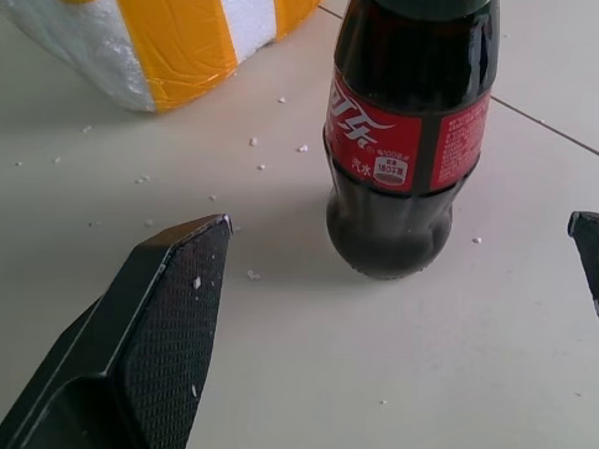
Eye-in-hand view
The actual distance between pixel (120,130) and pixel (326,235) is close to 13.6 cm.
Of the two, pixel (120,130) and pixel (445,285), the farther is pixel (120,130).
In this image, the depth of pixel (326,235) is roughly 24.6 cm.
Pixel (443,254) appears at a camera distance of 23.8 cm.
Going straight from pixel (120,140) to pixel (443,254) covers 18.8 cm.
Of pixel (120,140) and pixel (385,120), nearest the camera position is pixel (385,120).
